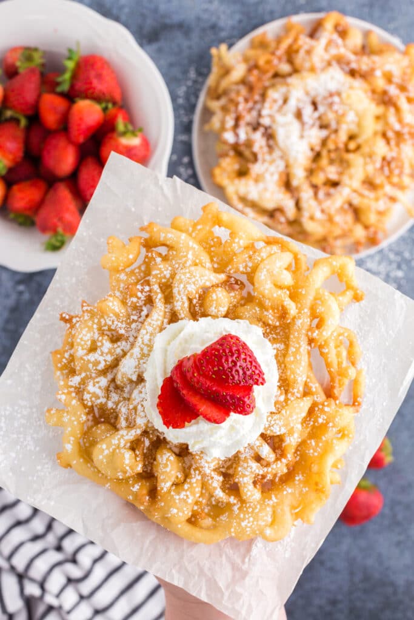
> Going by depth from the camera, is the strawberry slice at column 219, row 389 the nearer one relative to the strawberry stem at column 69, row 71? Yes or no?
yes
> Next, the distance between the strawberry stem at column 69, row 71 and the strawberry slice at column 219, row 389. Round it.
approximately 30cm
> Answer this for the image: the spot at column 190, row 76 closer to the camera than the whipped cream dollop at column 200, row 428? Yes or no?
no
> How far apart are the spot at column 190, row 76 and the whipped cream dollop at column 200, row 428 in real space, point to point? Round it.
approximately 33cm
> Where along the depth axis is the spot at column 190, row 25, counting from the camera? Round it.
approximately 67cm
